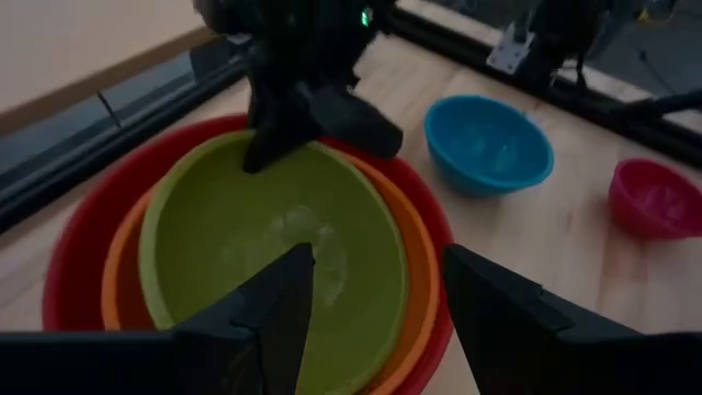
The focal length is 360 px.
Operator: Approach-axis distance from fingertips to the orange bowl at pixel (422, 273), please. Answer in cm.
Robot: roughly 12.6 centimetres
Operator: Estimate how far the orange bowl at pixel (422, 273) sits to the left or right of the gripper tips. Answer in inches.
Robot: right 1.5 inches
